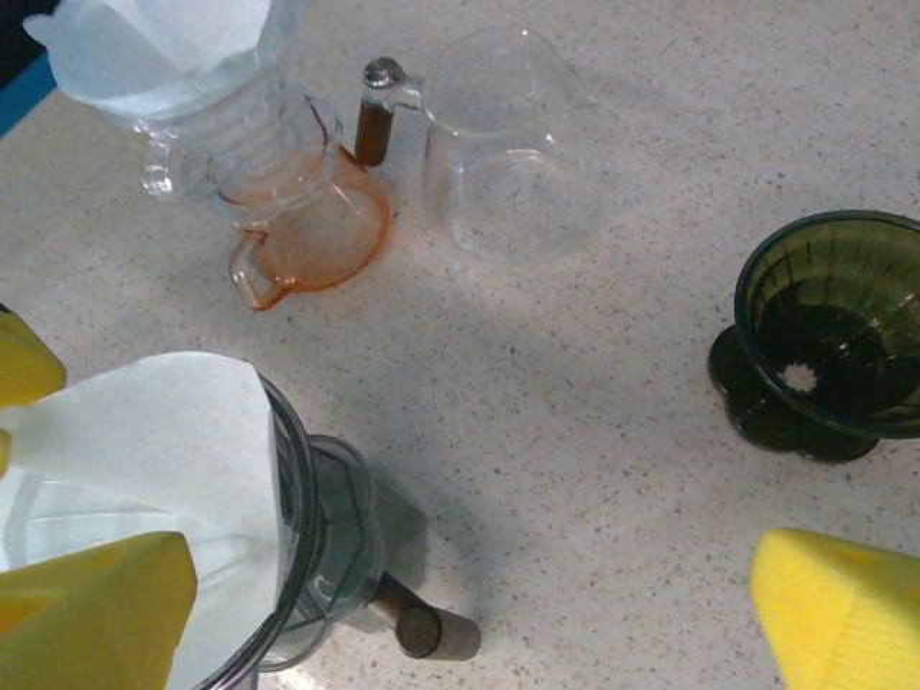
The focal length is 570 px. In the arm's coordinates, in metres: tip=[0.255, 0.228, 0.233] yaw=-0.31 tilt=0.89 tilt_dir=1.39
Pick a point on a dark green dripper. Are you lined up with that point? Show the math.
Dark green dripper: at (827, 331)
Spot straight below the gripper: (539, 589)
Error right in the image ≈ 0.158 m
Error up in the image ≈ 0.122 m
Image right, in the arm's axes = (cos(yaw), sin(yaw)) = (cos(-0.31), sin(-0.31)) = (0.952, -0.305)
Image up, in the arm's axes = (-sin(yaw), cos(yaw)) = (0.305, 0.952)
Move = error right × image right + error up × image up = 0.158 × (0.952, -0.305) + 0.122 × (0.305, 0.952) = (0.188, 0.068) m
Target = tip + move = (0.255, 0.228) + (0.188, 0.068) = (0.443, 0.296) m
Length of the move = √(0.188² + 0.068²) = 0.200 m
Lined up (within 0.02 m)? 0.200 ≥ 0.02, so no
